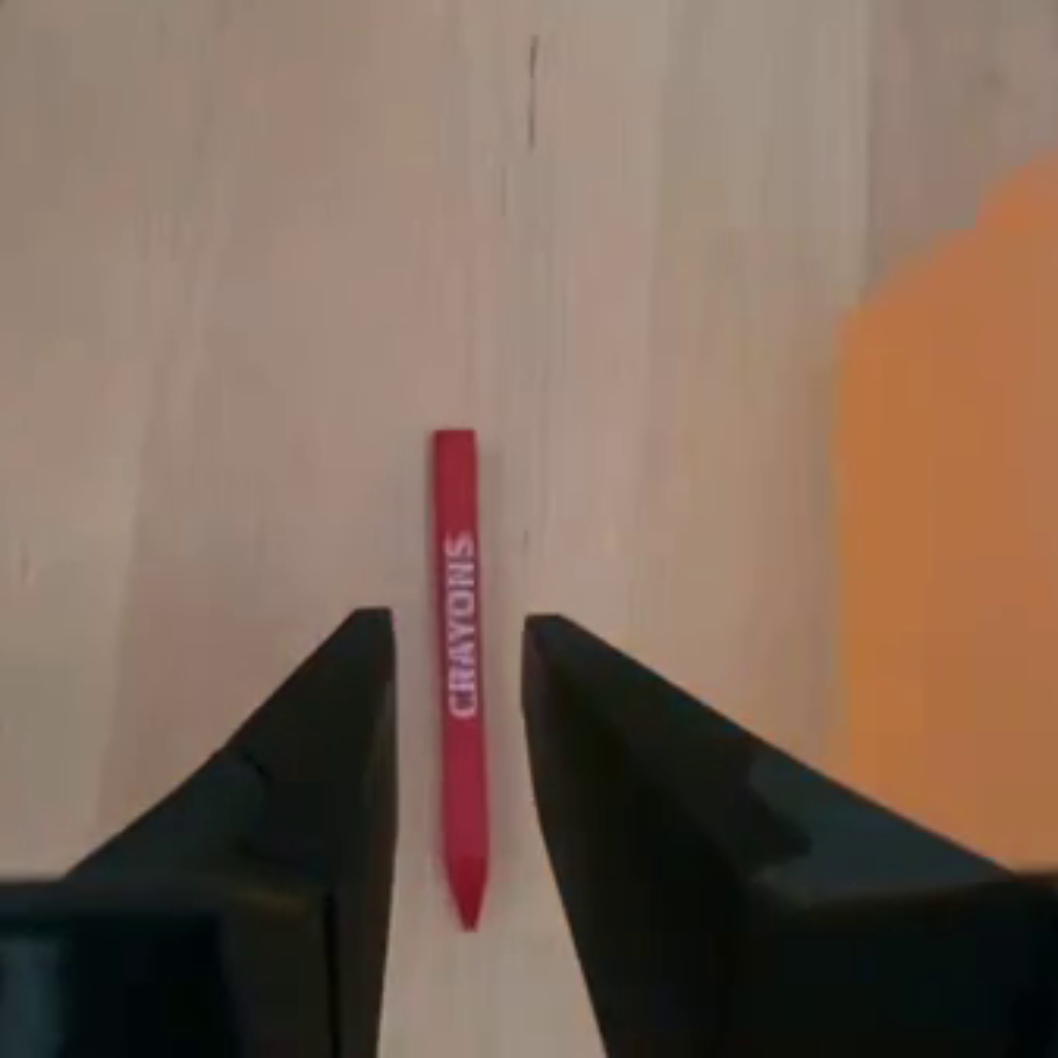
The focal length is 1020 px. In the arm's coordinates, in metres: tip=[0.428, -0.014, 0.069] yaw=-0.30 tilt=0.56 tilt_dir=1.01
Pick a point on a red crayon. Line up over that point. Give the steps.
Red crayon: at (456, 557)
Where the gripper would land: (371, 667)
Error right in the picture ≈ 0.016 m
Error up in the picture ≈ 0.020 m
Picture right, in the arm's axes = (cos(yaw), sin(yaw)) = (cos(-0.30), sin(-0.30)) = (0.955, -0.296)
Picture up, in the arm's axes = (-sin(yaw), cos(yaw)) = (0.296, 0.955)
Move = error right × picture right + error up × picture up = 0.016 × (0.955, -0.296) + 0.020 × (0.296, 0.955) = (0.021, 0.014) m
Target = tip + move = (0.428, -0.014) + (0.021, 0.014) = (0.449, 0.000) m
Distance to move = √(0.021² + 0.014²) = 0.025 m
Already lined up (within 0.02 m)? 0.025 ≥ 0.02, so no
